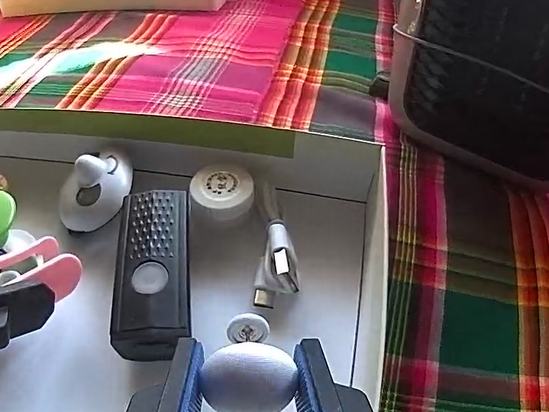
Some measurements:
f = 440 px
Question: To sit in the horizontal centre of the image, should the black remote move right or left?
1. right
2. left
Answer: 1. right

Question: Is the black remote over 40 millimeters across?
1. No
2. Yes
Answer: 1. No

